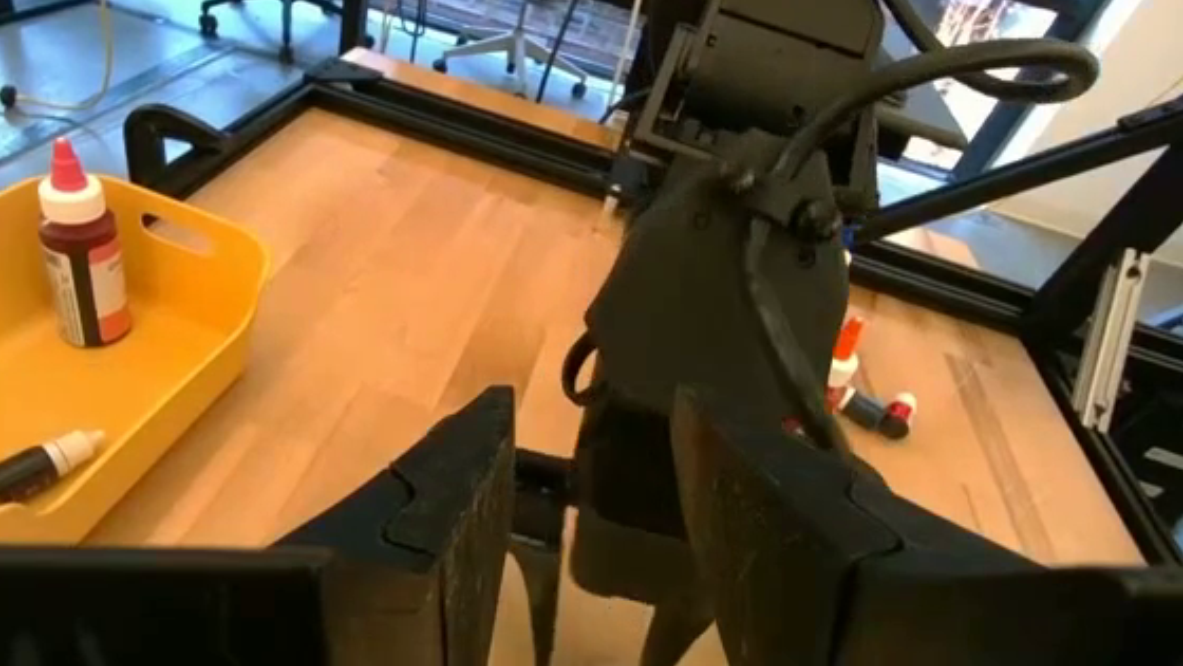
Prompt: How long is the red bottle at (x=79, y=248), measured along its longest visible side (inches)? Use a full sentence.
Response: Taking its longest dimension, the red bottle at (x=79, y=248) measures about 4.5 inches.

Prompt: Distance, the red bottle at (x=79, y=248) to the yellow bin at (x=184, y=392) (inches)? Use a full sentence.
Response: From the red bottle at (x=79, y=248) to the yellow bin at (x=184, y=392) it is 4.1 inches.

